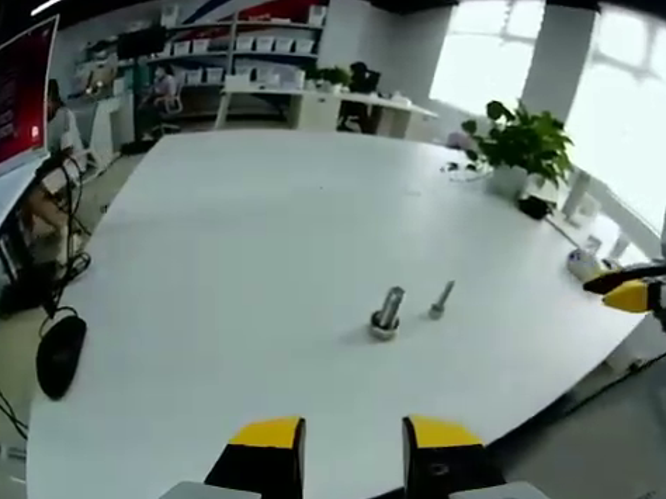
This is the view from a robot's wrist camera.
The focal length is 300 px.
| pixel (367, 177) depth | 78.6 cm |
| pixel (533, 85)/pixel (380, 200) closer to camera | Pixel (380, 200) |
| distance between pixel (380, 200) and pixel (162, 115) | 454.5 cm |
